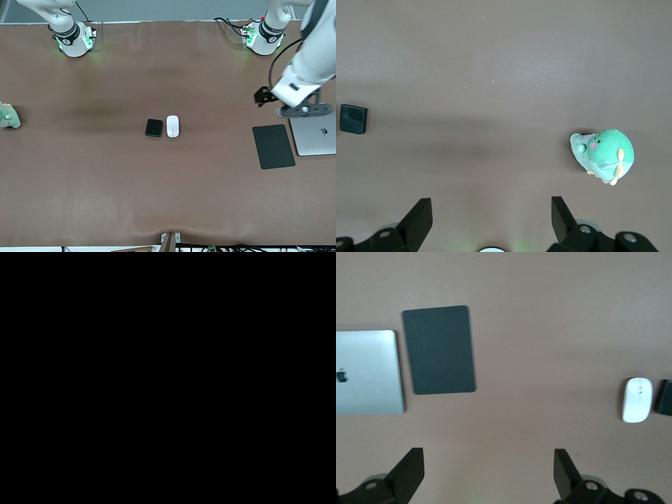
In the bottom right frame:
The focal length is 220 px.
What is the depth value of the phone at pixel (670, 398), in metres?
0.527 m.
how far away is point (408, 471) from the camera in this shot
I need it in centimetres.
12.6 cm.
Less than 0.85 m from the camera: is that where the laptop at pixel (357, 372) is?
Yes.
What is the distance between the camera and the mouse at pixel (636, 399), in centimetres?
51.8 cm.
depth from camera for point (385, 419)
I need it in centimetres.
58.2 cm.
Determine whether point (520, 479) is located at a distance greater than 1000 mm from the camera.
No.
